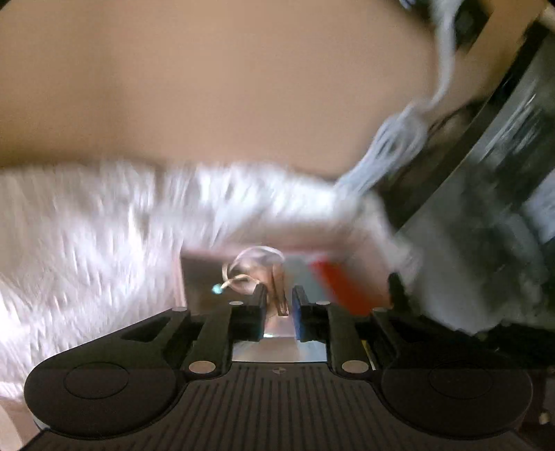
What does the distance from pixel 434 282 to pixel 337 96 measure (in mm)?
227

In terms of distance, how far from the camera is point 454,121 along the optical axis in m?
0.230

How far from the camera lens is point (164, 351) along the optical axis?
6.3 centimetres

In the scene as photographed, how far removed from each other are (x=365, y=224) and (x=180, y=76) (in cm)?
23.9

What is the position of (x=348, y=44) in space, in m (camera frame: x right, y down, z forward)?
(0.058, -0.154, 0.173)

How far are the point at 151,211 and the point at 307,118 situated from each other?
164 mm

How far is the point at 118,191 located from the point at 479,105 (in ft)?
1.146

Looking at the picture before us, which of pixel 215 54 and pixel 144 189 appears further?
pixel 144 189

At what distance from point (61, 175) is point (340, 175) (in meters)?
0.282

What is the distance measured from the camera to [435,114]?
0.273 meters

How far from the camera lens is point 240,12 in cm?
12.9

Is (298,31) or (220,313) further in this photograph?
(298,31)

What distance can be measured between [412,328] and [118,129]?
22.4cm

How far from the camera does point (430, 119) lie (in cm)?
27.5

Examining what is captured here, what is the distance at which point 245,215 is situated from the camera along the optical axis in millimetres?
253

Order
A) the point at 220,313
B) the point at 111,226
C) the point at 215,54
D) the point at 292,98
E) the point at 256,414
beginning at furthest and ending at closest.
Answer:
the point at 292,98, the point at 111,226, the point at 215,54, the point at 220,313, the point at 256,414

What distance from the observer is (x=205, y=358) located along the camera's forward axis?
0.205ft

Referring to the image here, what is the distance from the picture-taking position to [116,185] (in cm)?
17.4

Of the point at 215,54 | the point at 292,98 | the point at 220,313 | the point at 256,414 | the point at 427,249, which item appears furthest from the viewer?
the point at 427,249

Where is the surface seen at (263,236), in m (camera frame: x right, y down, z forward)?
(-0.017, 0.011, 0.266)

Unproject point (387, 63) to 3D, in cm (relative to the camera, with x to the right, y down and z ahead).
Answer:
(10.4, -15.7, 19.8)

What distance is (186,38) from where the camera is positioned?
5.22 inches

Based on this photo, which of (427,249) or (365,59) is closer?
(365,59)
